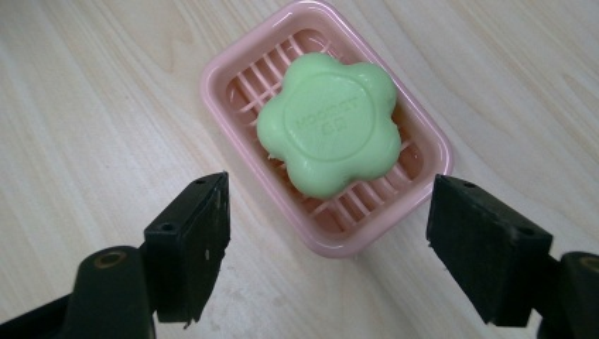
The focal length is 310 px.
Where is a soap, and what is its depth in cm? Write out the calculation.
Position in the image: (329, 126)
Edges: (289, 68), (379, 177)
Size in pixels = √((379 − 289)² + (177 − 68)²) = 141 px
True size ≈ 6.2 cm
Distance from the camera = focal length × true size ÷ size in pixels = 310 × 6.2 ÷ 141 = 13.6 cm
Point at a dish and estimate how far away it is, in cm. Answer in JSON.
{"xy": [233, 68], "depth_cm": 16.2}
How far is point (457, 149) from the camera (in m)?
0.174
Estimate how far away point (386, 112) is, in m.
0.131
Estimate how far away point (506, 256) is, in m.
0.065
